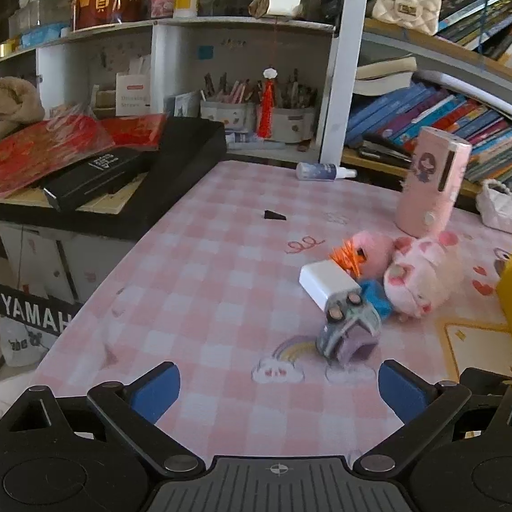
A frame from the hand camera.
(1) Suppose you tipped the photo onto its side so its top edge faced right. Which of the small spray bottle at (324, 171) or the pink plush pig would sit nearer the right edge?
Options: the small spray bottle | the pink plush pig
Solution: the small spray bottle
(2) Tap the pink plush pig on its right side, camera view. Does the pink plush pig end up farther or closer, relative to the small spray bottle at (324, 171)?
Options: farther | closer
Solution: closer
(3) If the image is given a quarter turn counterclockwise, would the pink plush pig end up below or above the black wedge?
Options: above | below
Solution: above
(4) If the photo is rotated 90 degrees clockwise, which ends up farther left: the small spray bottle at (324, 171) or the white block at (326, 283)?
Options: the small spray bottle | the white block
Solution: the white block
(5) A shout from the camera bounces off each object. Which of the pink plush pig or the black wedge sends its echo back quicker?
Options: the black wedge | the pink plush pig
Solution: the pink plush pig
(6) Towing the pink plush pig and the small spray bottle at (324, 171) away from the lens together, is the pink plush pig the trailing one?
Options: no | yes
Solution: yes
